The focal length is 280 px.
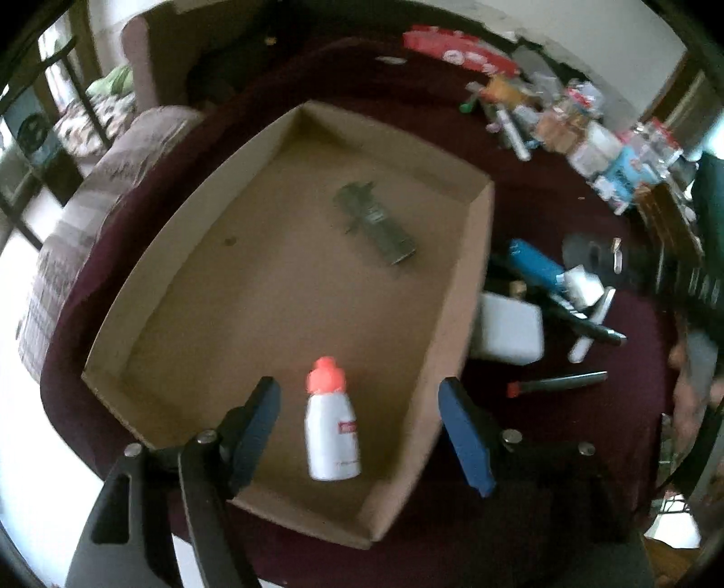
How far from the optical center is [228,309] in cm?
17.9

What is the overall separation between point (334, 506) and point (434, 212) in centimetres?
25.1

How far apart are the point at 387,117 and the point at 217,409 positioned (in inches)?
14.28

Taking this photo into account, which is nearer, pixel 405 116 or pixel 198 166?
pixel 198 166

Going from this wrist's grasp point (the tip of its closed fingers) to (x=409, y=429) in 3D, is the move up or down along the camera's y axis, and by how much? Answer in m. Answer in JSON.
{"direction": "down", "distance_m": 0.044}

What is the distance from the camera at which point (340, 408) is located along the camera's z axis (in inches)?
5.62

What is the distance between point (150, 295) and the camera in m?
0.160

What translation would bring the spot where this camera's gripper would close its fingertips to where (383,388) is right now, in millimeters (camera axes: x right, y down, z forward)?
(17, 21, 47)

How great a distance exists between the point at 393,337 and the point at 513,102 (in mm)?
546

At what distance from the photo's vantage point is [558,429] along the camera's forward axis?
188mm

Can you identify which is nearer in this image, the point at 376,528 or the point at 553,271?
the point at 376,528

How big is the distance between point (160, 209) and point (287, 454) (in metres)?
0.226

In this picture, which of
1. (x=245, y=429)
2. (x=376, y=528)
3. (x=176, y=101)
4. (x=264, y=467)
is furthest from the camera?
(x=176, y=101)

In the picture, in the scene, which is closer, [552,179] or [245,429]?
[245,429]

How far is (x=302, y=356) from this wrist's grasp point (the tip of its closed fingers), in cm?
5.8

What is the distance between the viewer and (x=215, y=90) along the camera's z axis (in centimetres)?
79.7

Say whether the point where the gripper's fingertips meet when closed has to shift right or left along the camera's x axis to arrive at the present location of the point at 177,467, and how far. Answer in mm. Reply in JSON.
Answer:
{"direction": "left", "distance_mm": 53}

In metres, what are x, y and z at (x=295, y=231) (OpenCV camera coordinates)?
(-0.050, -0.057, 0.210)

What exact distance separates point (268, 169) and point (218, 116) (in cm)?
13.2

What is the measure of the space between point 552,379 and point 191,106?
151.0cm

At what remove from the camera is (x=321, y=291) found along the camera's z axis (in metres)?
0.195

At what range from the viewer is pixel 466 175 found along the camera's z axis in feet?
0.747

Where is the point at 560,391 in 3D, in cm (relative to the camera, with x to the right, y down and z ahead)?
(19.0, 8.3, 20.2)

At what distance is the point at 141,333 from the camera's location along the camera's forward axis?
157 mm

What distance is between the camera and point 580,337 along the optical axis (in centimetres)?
21.5

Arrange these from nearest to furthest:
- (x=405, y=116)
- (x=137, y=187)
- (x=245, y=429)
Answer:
(x=245, y=429), (x=137, y=187), (x=405, y=116)

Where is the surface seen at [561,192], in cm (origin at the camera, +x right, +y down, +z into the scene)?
(31.2, -17.2, 31.9)
